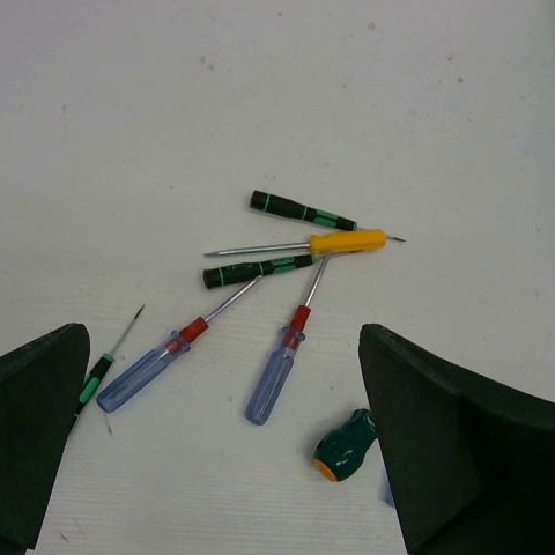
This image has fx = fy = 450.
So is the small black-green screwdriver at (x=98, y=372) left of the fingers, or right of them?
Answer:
left
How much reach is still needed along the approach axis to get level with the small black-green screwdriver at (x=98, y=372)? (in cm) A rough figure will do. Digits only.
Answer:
8
